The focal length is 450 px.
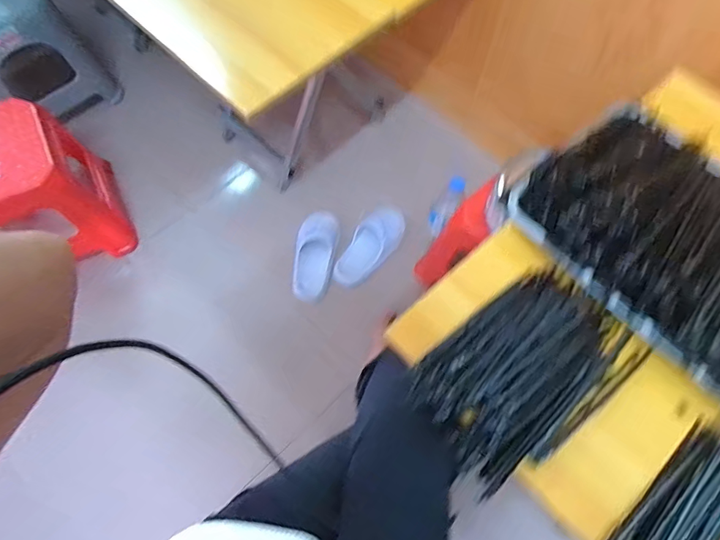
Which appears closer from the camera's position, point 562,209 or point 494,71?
point 562,209

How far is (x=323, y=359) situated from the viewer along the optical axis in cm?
104.7

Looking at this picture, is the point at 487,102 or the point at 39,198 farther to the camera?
the point at 487,102

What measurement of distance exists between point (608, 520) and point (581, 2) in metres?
0.940

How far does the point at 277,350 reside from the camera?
3.311 feet

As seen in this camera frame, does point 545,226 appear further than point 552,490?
No

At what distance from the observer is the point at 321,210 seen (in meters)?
1.152

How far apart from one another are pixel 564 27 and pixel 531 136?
10.02 inches

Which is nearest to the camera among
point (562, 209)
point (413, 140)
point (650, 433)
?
point (562, 209)

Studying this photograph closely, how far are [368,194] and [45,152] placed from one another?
2.361ft

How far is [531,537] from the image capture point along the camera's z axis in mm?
815

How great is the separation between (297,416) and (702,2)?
1.057 metres

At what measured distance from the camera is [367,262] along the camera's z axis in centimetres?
107.2

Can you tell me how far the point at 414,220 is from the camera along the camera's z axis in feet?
3.832

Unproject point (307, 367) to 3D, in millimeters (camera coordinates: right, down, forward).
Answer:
(-121, 226, 1035)

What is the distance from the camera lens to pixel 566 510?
82.7 cm

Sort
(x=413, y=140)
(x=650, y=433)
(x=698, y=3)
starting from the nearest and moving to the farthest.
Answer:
(x=698, y=3) → (x=650, y=433) → (x=413, y=140)

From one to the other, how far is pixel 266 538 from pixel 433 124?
0.985 metres

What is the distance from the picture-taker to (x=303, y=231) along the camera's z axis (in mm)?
1079

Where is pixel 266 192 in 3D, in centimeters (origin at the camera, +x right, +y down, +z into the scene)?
(-23.7, -19.5, 112.8)

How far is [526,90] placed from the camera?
102.5cm

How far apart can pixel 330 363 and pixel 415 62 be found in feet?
2.619

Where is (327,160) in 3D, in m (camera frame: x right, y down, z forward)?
(-0.085, -0.291, 1.186)
